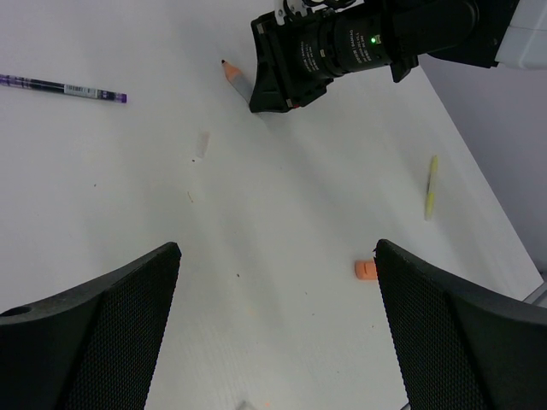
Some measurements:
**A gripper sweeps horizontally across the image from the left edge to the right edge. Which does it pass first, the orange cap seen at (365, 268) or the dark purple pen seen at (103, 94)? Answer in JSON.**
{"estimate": "the dark purple pen"}

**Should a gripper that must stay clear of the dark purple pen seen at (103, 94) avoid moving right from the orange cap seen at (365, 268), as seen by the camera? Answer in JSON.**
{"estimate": "no"}

